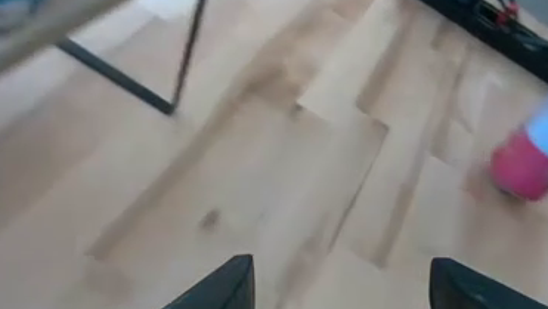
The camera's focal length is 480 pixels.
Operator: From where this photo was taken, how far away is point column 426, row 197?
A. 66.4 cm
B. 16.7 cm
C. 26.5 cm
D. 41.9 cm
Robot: D. 41.9 cm
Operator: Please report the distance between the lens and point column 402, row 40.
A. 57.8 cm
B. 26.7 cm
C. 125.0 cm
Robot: A. 57.8 cm
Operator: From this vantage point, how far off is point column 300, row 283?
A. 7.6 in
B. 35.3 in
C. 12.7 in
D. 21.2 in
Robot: C. 12.7 in
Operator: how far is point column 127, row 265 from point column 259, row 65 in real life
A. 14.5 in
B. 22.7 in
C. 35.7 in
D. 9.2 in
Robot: D. 9.2 in
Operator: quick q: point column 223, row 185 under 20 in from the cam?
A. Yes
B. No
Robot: A. Yes
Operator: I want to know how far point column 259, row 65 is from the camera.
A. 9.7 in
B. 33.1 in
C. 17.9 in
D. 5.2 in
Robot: C. 17.9 in
